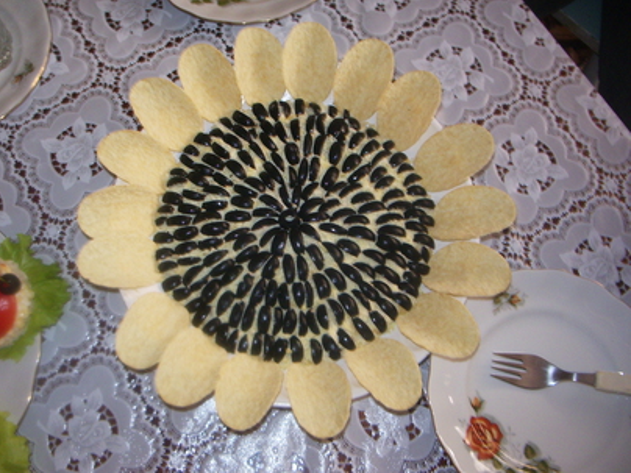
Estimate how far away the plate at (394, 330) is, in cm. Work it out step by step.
Endpoints: (123, 302), (442, 126)
Physical size ~ 28.7 cm
Apparent size = sqrt((442 - 123)**2 + (302 - 126)**2) = 364 px
Focal length ~ 710 px
Depth = focal length * physical size / apparent size = 710 * 28.7 / 364 = 56.0 cm
